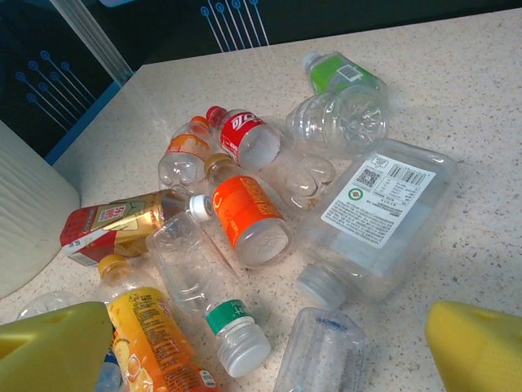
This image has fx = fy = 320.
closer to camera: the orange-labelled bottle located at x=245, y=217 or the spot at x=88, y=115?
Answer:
The orange-labelled bottle located at x=245, y=217
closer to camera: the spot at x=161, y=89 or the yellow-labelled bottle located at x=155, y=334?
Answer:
The yellow-labelled bottle located at x=155, y=334
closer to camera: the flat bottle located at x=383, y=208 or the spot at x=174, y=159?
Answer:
The flat bottle located at x=383, y=208
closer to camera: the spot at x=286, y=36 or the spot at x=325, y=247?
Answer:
The spot at x=325, y=247
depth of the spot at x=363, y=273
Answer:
9.4 in
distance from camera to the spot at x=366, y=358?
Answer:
9.7 in
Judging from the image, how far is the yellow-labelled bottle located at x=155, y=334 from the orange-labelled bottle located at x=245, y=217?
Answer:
4.9 in
